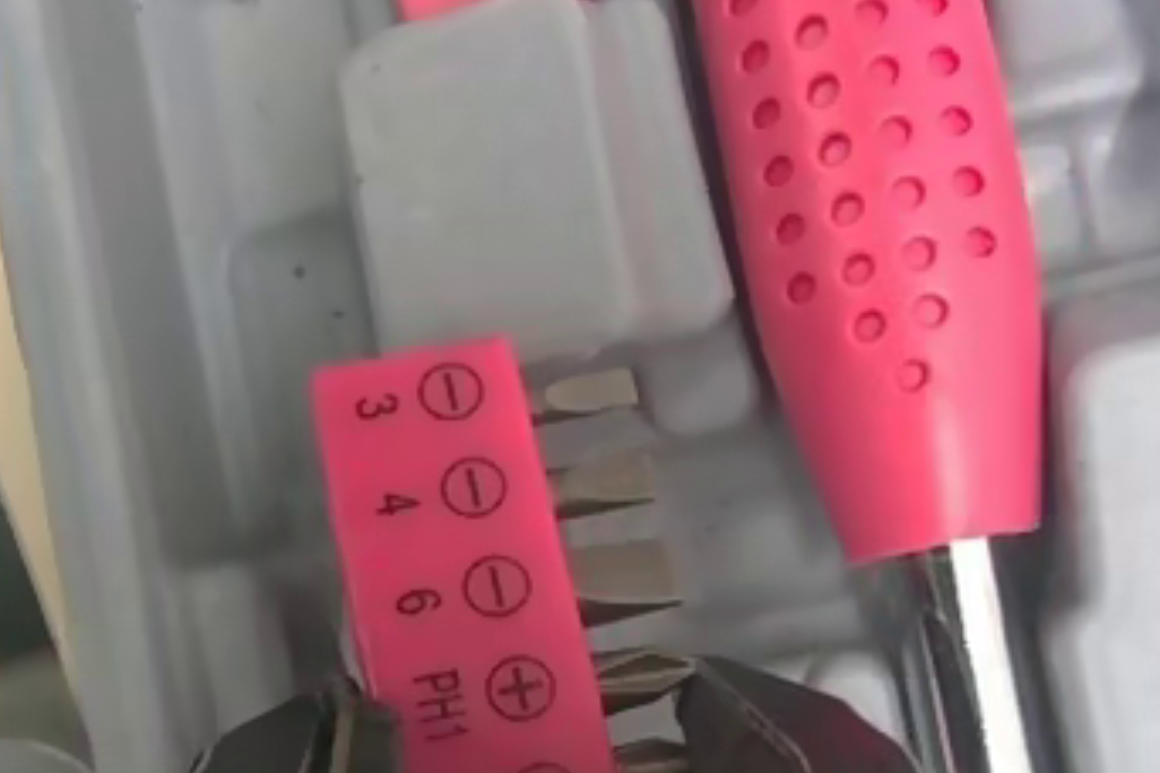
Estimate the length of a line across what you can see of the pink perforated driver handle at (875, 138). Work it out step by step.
Real size ~ 2.1 cm
Edge pixels: (727, 167), (1010, 112)
Size in the image = sqrt((1010 - 727)**2 + (167 - 112)**2) = 288 px
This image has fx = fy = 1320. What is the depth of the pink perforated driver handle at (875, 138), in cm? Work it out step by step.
Depth = focal length * real size / size in the image = 1320 * 2.1 / 288 = 9.6 cm
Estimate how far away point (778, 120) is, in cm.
10.4
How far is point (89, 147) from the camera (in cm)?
11.8
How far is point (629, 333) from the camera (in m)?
0.106
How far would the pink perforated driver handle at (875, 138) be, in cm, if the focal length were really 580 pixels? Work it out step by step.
Depth = focal length * real size / size in the image = 580 * 2.1 / 288 = 4.2 cm
